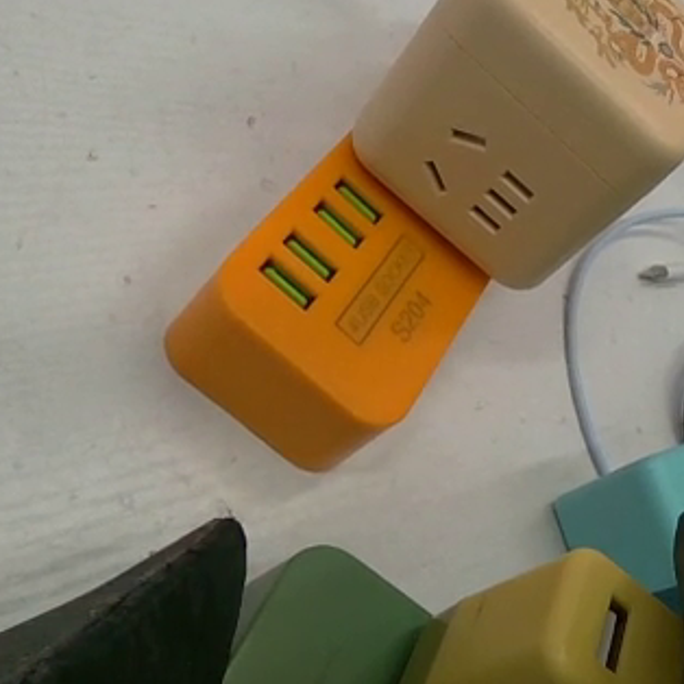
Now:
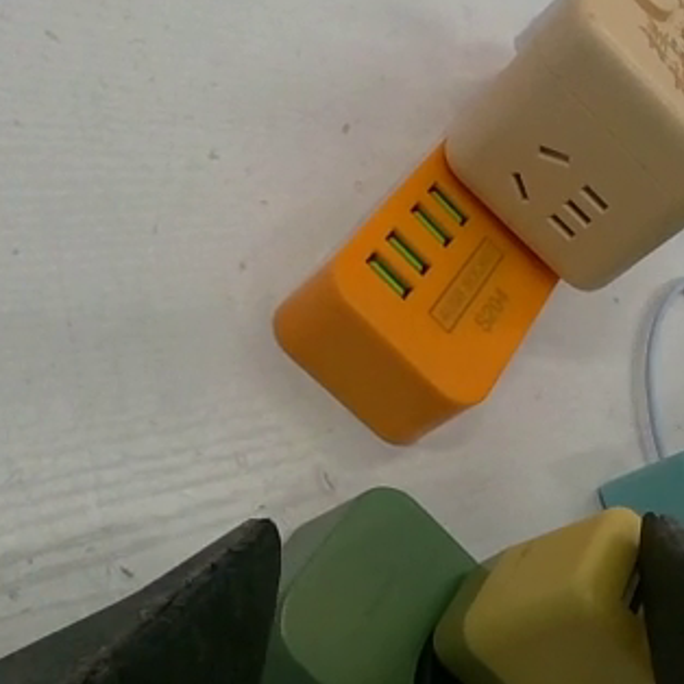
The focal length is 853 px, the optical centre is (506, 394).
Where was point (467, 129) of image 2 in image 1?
[373, 114]
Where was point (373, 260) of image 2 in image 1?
[268, 267]
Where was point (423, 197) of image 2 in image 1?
[329, 193]
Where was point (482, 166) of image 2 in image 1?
[392, 155]
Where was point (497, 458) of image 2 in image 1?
[433, 479]
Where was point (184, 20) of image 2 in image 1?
[54, 6]
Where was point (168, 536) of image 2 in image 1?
[36, 596]
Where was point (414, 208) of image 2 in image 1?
[318, 206]
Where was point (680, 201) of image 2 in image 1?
[613, 184]
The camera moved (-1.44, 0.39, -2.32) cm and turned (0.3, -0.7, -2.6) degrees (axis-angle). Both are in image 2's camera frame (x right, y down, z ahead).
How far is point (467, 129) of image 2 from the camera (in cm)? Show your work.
Same point in image 1: (373, 114)
Lens distortion: small
Corrected for the turn = (373, 114) rotated by (-0.3, 0.7, 2.6) degrees = (397, 114)
Shift in x = 397 - 467 = -70 px
Pixels from centre = 397 - 506 = -109 px
Depth = (focal length * move right - pixels from centre * move ahead) / shift = (853 * (-1.44) - (-109) * (-2.32)) / (-70) = (-1228.32 - 252.88) / (-70) = -1481.2 / (-70) = 21.2 cm
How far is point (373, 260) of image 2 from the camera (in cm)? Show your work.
Same point in image 1: (268, 267)
Lens distortion: small
Corrected for the turn = (268, 267) rotated by (-0.3, 0.7, 2.6) degrees = (285, 262)
Shift in x = 285 - 373 = -88 px
Pixels from centre = 285 - 506 = -221 px
Depth = (focal length * move right - pixels from centre * move ahead) / shift = (853 * (-1.44) - (-221) * (-2.32)) / (-88) = (-1228.32 - 512.72) / (-88) = -1741.04 / (-88) = 19.8 cm
